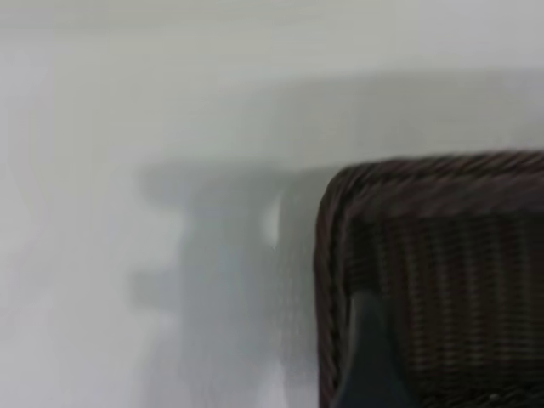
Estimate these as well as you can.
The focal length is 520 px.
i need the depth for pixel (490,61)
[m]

~0.390 meters

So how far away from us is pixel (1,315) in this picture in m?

~0.349 meters

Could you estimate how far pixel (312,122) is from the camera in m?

~0.375 meters

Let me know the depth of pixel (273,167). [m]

~0.371 meters

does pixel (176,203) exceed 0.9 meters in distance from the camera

no

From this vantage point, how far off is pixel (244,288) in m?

~0.367 meters

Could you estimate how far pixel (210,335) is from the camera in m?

~0.364 meters

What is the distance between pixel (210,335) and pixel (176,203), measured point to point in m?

~0.095 meters

